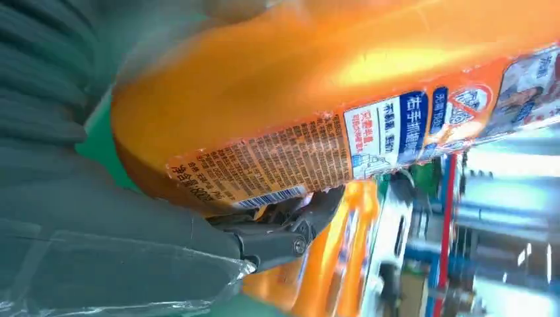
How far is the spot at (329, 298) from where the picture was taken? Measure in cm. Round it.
Around 40 cm.
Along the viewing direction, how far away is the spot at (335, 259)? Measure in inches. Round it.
Around 16 in.
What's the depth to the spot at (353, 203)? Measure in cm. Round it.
Around 45 cm.
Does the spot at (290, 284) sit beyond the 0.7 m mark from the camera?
No.
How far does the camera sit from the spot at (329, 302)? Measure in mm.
Around 396 mm.
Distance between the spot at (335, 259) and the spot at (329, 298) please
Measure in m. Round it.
Around 0.05 m.
